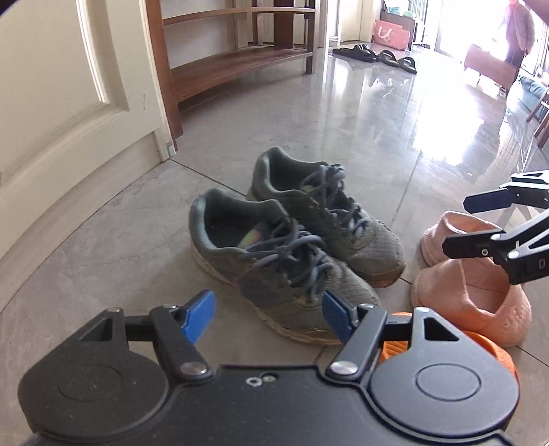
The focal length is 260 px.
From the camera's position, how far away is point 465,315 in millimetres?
218

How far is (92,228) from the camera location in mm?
346

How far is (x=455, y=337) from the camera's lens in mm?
67

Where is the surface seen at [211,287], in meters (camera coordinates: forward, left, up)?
(0.286, 0.068, -0.057)

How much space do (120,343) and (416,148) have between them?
61.9cm

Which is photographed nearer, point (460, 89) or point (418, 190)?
point (418, 190)

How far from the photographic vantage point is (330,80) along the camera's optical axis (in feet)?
2.53

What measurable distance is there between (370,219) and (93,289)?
0.36 metres

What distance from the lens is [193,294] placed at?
0.28 metres

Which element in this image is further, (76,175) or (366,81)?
(366,81)

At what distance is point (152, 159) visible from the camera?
16.68 inches

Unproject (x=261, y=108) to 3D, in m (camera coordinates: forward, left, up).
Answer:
(0.590, 0.024, 0.327)

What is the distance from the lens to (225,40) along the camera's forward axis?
75.1 centimetres

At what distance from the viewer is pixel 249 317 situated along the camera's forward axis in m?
0.26

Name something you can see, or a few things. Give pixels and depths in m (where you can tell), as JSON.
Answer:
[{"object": "floor", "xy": [103, 247], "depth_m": 0.322}, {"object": "orange slipper", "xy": [497, 350]}]

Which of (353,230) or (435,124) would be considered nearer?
(353,230)

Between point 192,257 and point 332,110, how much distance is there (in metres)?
0.51

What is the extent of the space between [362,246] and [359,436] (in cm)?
24.1
